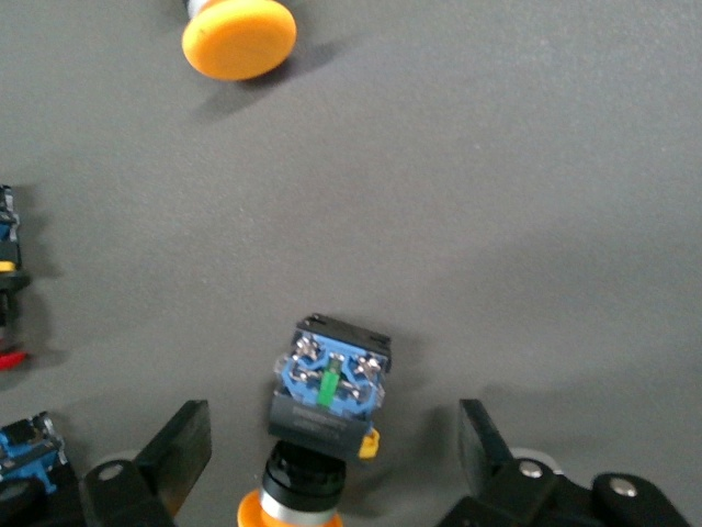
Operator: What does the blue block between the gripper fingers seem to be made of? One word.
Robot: Plastic
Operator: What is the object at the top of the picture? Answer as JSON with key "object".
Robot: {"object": "yellow push button"}
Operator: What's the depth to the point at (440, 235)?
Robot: 16 cm
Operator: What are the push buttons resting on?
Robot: The push buttons are resting on a grey surface.
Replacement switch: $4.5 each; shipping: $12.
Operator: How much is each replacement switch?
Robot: Each replacement switch costs $4.5.
